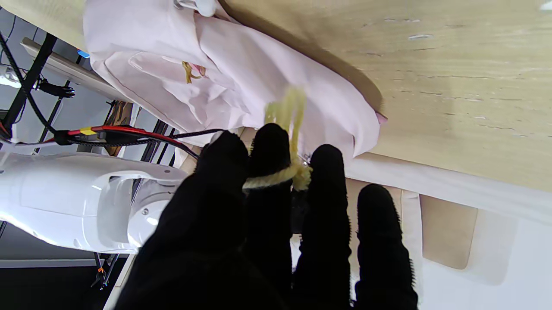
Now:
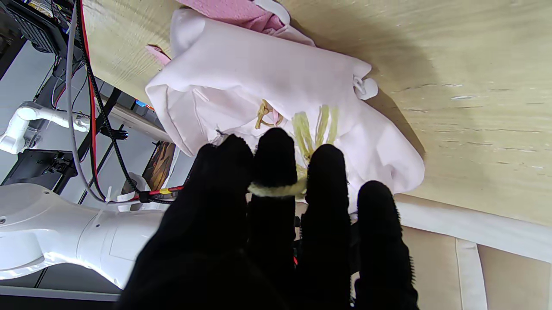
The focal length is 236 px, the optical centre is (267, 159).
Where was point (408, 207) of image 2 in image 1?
[360, 163]
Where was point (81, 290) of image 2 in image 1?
[41, 258]
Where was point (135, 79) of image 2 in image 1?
[63, 17]
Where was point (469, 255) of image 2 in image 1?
[411, 204]
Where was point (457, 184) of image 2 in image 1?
[407, 139]
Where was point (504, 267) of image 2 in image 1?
[440, 214]
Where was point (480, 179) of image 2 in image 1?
[428, 132]
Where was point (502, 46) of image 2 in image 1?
out of view
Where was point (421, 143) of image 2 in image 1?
[379, 91]
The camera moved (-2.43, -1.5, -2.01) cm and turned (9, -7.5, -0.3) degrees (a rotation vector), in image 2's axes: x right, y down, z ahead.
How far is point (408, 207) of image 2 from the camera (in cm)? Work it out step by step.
In image 1: (360, 163)
Lens distortion: small
With the camera's turn undone = (360, 163) rotated by (-9, 7.5, 0.3) degrees = (400, 203)
Parallax in x = 400 − 408 = -8 px, too small to triangulate
Depth ≈ 54.2 cm
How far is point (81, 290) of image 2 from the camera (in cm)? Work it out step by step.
In image 1: (41, 258)
Lens distortion: small
With the camera's turn undone = (41, 258) rotated by (-9, 7.5, 0.3) degrees = (79, 290)
Parallax in x = 79 − 81 = -2 px, too small to triangulate
Depth ≈ 249.3 cm
